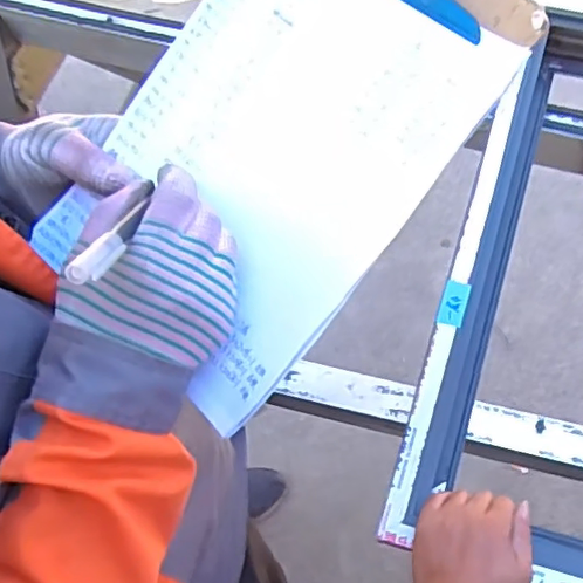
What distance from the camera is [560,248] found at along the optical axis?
5.179ft

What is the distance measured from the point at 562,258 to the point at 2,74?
1.235 metres

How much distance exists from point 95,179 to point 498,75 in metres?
0.265

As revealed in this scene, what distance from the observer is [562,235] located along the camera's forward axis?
159.5cm

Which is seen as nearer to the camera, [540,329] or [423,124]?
[423,124]

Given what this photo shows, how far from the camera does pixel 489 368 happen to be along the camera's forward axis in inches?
56.21

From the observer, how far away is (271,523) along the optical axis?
4.661 feet

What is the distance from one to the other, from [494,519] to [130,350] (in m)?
0.377

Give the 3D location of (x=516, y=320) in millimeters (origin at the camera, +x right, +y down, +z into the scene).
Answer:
(537, 68, 1521)

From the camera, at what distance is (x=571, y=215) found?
1.627m

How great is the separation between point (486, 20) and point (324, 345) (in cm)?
116.7

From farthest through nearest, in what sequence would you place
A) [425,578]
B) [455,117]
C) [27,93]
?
[27,93] > [425,578] > [455,117]

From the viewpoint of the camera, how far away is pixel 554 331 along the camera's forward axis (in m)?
1.481

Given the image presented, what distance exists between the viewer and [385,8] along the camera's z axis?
42.2 centimetres

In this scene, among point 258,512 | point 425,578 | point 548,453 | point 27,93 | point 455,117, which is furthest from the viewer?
point 258,512

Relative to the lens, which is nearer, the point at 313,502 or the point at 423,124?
the point at 423,124

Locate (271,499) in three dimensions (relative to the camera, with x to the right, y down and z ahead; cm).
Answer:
(-4.0, 44.9, 142.4)

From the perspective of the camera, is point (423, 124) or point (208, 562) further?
point (208, 562)

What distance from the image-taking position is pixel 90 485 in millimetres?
351

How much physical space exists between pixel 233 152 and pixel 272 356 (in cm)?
13.7

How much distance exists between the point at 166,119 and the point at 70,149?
0.214ft

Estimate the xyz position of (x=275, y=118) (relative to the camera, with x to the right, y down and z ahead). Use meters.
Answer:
(-0.008, -0.111, 0.438)

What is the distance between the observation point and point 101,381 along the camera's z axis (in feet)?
1.218
